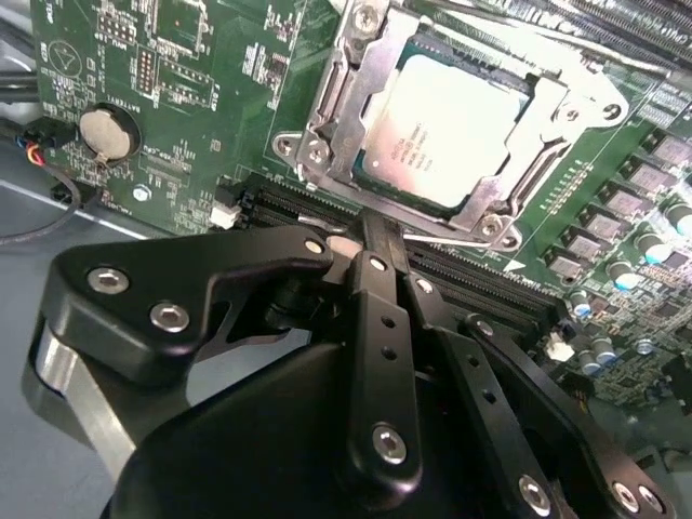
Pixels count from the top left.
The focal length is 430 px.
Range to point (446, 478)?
The depth is 7.0 cm.

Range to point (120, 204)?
The depth is 19.2 cm.

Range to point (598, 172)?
The depth is 14.9 cm.

